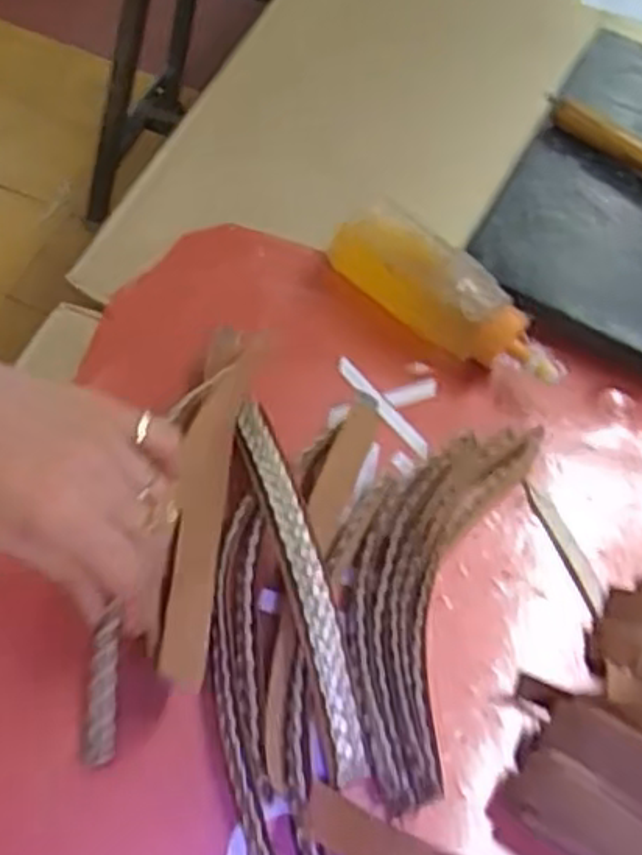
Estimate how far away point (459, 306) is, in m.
0.503
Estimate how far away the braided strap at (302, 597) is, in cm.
41.8
